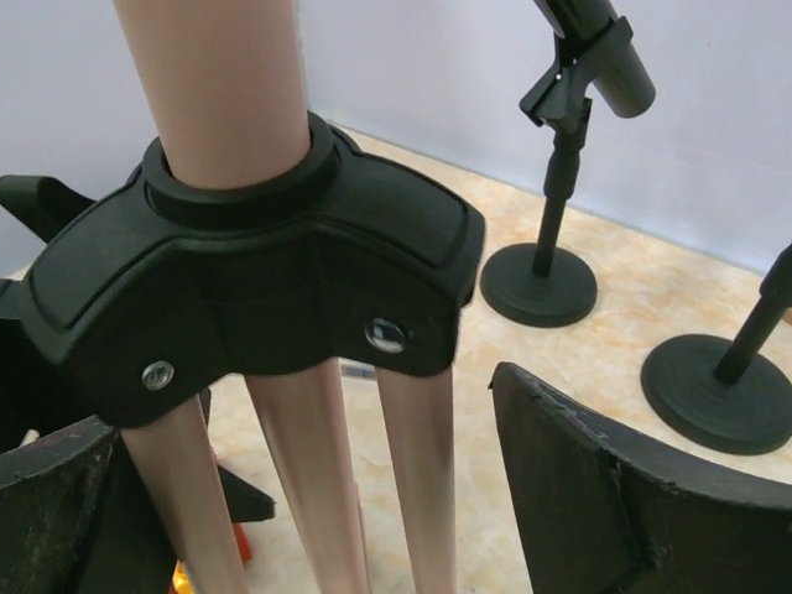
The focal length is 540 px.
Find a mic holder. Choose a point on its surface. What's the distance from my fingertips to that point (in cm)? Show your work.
Where the fingertips would meet: pixel (352, 374), depth ≈ 14.9 cm
Mic holder: pixel (538, 290), depth ≈ 50.2 cm
Forward = object depth - fingertip depth = 50.2 - 14.9 = 35.3 cm
Right of the fingertips ≈ 16.6 cm
Down from the fingertips ≈ -3.0 cm
Straight-line distance = sqrt(forward^2 + right^2 + down^2) = sqrt(35.3^2 + 16.6^2 + (-3.0)^2) = 39.1 cm
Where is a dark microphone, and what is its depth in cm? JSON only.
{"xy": [626, 71], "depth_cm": 38.7}
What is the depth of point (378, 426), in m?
0.421
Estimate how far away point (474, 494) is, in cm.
37.7
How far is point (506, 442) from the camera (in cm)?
13.8
